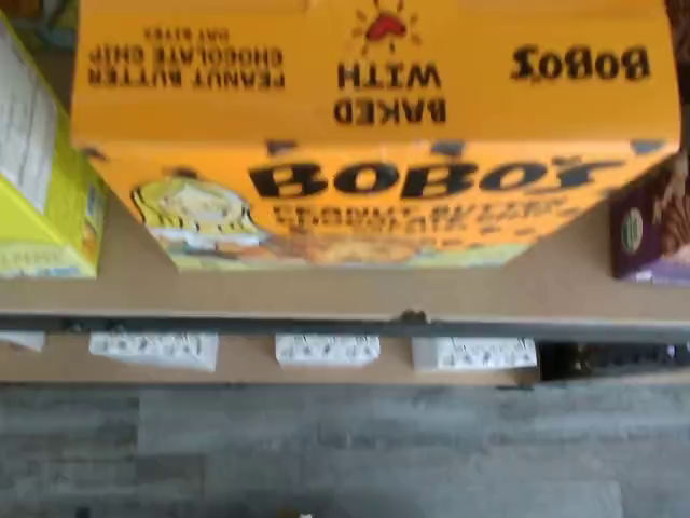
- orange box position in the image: (368, 118)
